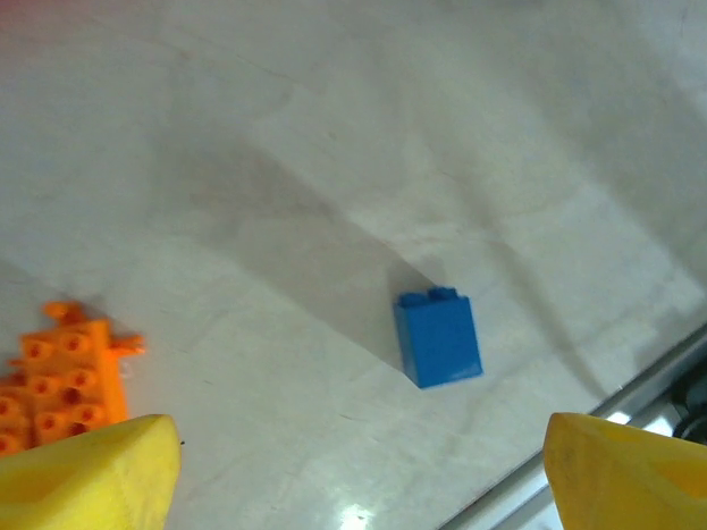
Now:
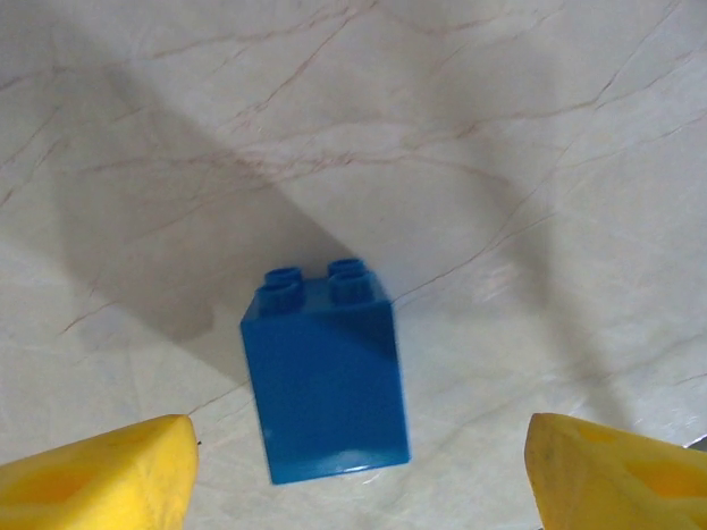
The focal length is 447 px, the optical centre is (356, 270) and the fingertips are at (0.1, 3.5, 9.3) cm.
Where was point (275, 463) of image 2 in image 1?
[422, 377]
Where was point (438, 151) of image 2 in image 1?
[473, 234]
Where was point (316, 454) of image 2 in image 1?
[439, 373]
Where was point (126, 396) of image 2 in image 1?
[321, 368]
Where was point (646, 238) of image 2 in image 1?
[578, 270]
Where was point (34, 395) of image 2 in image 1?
[274, 369]
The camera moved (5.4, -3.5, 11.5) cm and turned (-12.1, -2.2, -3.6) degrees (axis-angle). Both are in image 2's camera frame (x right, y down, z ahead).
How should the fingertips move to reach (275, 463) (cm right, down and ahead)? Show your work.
In image 1: (422, 377)
Lens distortion: small
Without the rotation = (422, 377) rotated by (12.1, 2.2, 3.6) degrees = (434, 285)
Disparity in y = 285 − 463 = -178 px
Pixels from centre = 285 − 270 = 15 px
Depth = (focal length × move down − pixels from centre × move ahead) ÷ disparity = (447 × (-3.5) − 15 × 11.5) ÷ (-178) = (-1564.5 − 172.5) ÷ (-178) = -1737 ÷ (-178) = 9.8 cm
Right of the camera = (x − centre x) × depth ÷ focal length = (275 − 356) × 9.8 ÷ 447 = -1.8 cm
Down from the camera = (y − centre y) × depth ÷ focal length = (463 − 270) × 9.8 ÷ 447 = 4.2 cm
Offset = (right, down, depth) − fingertips = (-1.8, 4.2, 9.8) − (0.1, 3.5, 9.3) = (-1.9, 0.7, 0.5) cm
Between the fingers? yes
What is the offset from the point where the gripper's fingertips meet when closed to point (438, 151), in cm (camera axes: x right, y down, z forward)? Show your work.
In image 1: (473, 234)
Lens distortion: small
Without the rotation = (473, 234) rotated by (12.1, 2.2, 3.6) degrees = (502, 143)
Disparity in x = 502 − 438 = 64 px
Pixels from centre = 502 − 356 = 146 px
Depth = (focal length × move right − pixels from centre × move ahead) ÷ disparity = (447 × 5.4 − 146 × 11.5) ÷ 64 = (2413.8 − 1679) ÷ 64 = 734.8 ÷ 64 = 11.5 cm
Right of the camera = (x − centre x) × depth ÷ focal length = (438 − 356) × 11.5 ÷ 447 = 2.1 cm
Down from the camera = (y − centre y) × depth ÷ focal length = (151 − 270) × 11.5 ÷ 447 = -3.1 cm
Offset = (right, down, depth) − fingertips = (2.1, -3.1, 11.5) − (0.1, 3.5, 9.3) = (2.0, -6.6, 2.2) cm
Between the fingers? no
